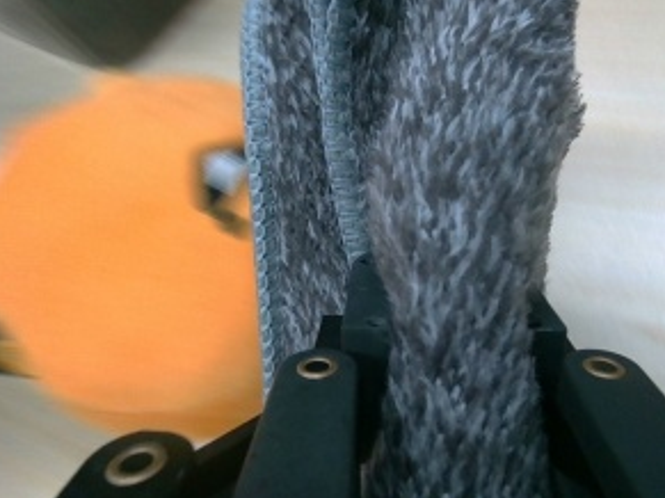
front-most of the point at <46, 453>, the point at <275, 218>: the point at <275, 218>
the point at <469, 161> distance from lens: 7.0 cm
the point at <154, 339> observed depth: 13.4 cm
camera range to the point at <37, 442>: 23.5 cm
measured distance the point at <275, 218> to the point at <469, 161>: 4.5 cm
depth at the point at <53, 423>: 23.6 cm
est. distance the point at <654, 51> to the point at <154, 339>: 24.2 cm
